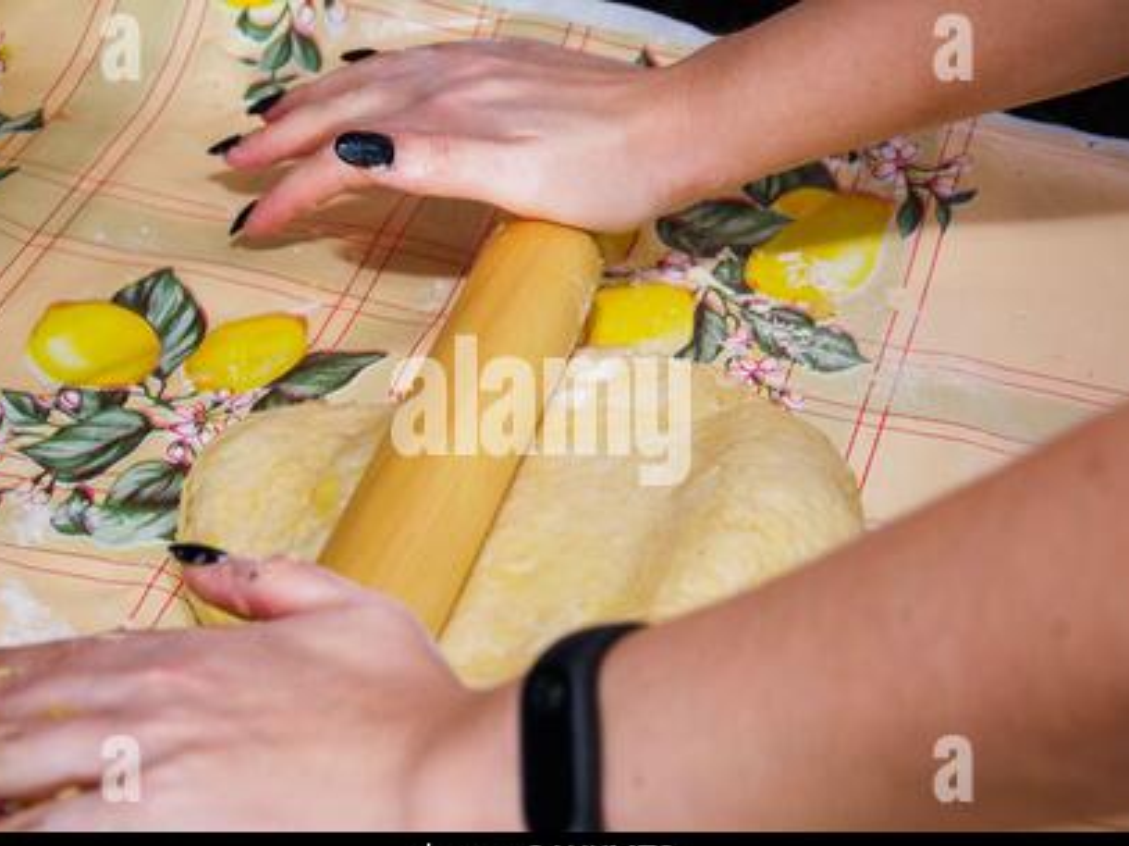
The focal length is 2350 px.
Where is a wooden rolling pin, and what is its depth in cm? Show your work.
Position in the image: (467, 492)
Edges: (386, 592), (561, 226)
Apparent size = sqrt((561 - 386)**2 + (592 - 226)**2) = 406 px
Physical size ~ 14.4 cm
Depth = focal length * physical size / apparent size = 2350 * 14.4 / 406 = 83.3 cm
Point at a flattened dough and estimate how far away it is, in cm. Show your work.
Position in the image: (558, 514)
Edges: (181, 514), (858, 520)
Apparent size = sqrt((858 - 181)**2 + (520 - 514)**2) = 677 px
Physical size ~ 24.7 cm
Depth = focal length * physical size / apparent size = 2350 * 24.7 / 677 = 85.7 cm
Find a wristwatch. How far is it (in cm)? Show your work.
Position in the image: (564, 733)
Edges: (553, 830), (578, 633)
Apparent size = sqrt((578 - 553)**2 + (830 - 633)**2) = 199 px
Physical size ~ 5.8 cm
Depth = focal length * physical size / apparent size = 2350 * 5.8 / 199 = 68.5 cm
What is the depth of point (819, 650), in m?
0.66
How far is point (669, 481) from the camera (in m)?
0.87
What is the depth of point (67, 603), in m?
0.88
